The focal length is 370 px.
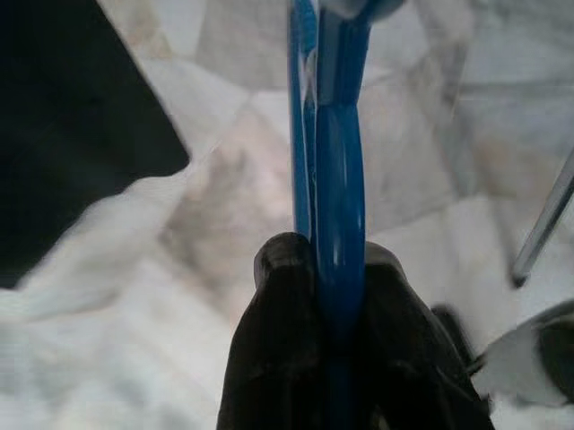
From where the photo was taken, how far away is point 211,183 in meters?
0.754

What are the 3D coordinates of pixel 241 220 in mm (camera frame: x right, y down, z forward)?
(-98, 12, 733)

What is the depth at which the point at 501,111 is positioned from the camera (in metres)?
0.843

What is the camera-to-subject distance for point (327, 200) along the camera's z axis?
0.067 metres

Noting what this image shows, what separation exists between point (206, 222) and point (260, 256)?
669mm

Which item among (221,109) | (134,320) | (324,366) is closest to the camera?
(324,366)

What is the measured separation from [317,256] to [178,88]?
2.769ft

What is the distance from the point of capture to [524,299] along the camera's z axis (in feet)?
2.322

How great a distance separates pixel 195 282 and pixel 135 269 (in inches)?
4.71

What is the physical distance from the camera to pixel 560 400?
348 millimetres

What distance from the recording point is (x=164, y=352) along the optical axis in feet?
2.172

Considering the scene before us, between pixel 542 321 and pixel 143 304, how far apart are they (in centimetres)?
62.4

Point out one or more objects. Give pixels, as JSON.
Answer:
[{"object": "blue hanger", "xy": [327, 161]}]

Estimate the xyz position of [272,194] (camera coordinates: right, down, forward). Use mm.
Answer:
(-38, -41, 751)

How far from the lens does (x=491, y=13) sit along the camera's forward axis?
892 millimetres

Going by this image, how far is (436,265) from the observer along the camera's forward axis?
2.357 ft

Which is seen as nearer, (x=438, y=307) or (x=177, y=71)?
(x=438, y=307)

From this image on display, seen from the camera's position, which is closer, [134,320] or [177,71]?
[134,320]
